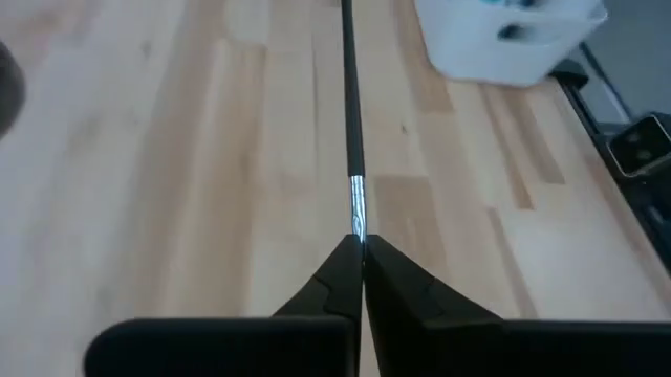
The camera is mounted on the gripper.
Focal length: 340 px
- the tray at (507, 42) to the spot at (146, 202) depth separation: 8.2cm
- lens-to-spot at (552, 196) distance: 28.6cm
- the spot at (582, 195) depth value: 29.3cm
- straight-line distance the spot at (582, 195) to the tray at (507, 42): 15.0cm
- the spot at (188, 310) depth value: 19.3cm
